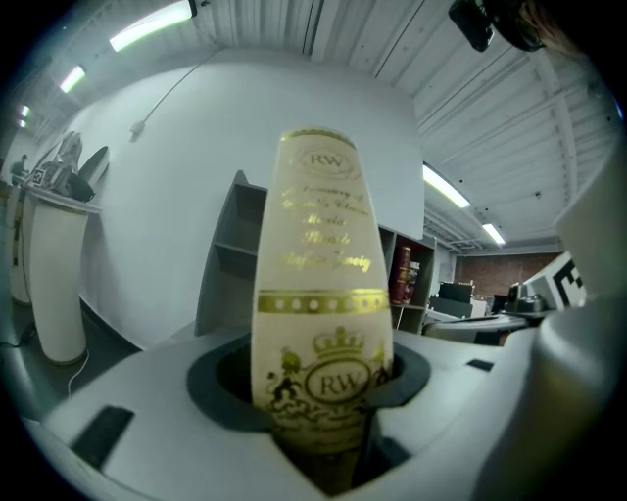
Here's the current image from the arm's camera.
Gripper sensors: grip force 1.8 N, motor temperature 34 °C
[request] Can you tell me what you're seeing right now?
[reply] I see a cream book spine with gold lettering and an RW crest standing upright between my gripper's jaws, with shelves, a white wall and ceiling lights behind it.
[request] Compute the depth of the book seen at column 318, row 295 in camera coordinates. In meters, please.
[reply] 0.053
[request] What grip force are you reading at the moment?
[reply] 1.8 N
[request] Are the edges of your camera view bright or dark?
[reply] Dark, especially in the corners
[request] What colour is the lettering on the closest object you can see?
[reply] Gold
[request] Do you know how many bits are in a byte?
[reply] Eight
